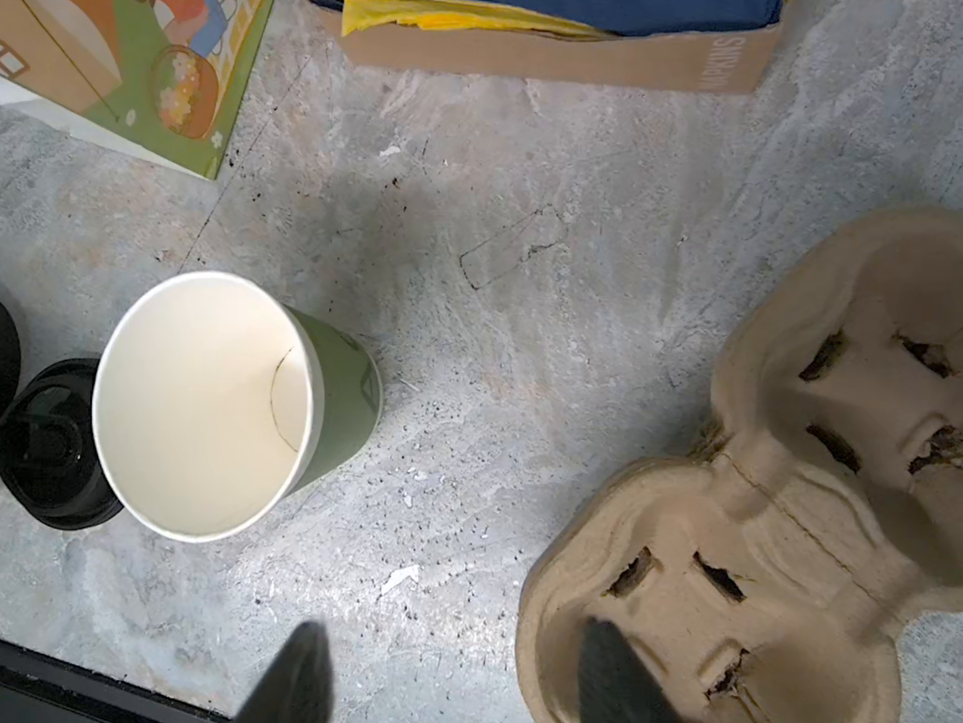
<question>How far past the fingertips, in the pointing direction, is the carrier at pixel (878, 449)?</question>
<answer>12.0 centimeters</answer>
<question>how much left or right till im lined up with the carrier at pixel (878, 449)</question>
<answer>16.1 centimeters to the right</answer>
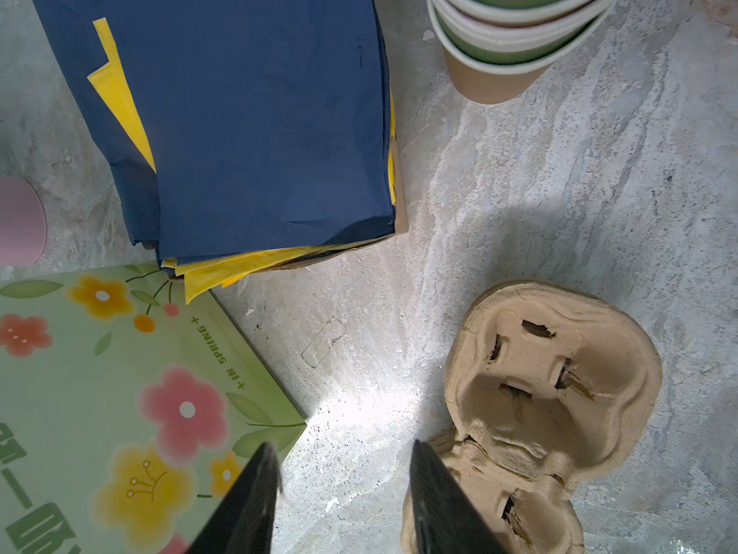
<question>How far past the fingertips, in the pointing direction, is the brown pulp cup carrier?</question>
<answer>10.9 centimeters</answer>
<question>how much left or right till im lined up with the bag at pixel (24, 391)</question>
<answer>16.1 centimeters to the left</answer>
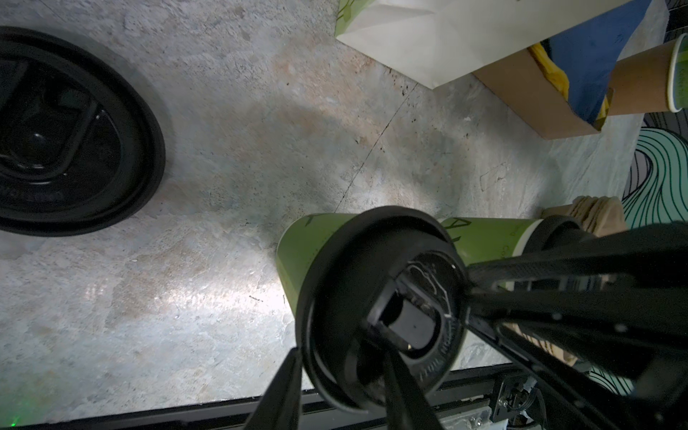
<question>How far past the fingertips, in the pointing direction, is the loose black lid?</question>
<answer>5.8 centimeters</answer>
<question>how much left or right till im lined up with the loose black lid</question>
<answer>12.5 centimeters to the left</answer>
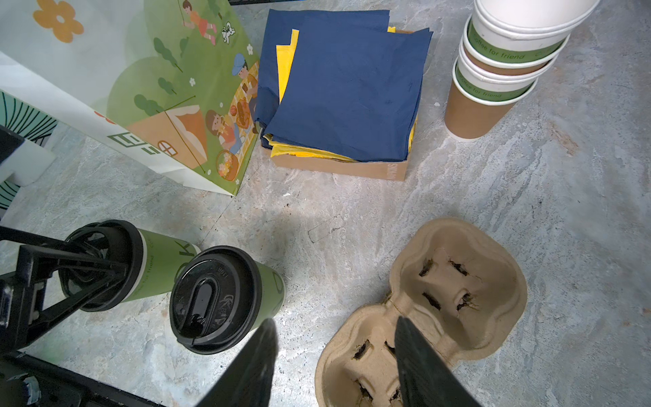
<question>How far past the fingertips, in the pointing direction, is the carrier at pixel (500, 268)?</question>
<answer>10.5 centimeters</answer>
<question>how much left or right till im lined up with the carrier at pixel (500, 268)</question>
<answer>16.0 centimeters to the right</answer>
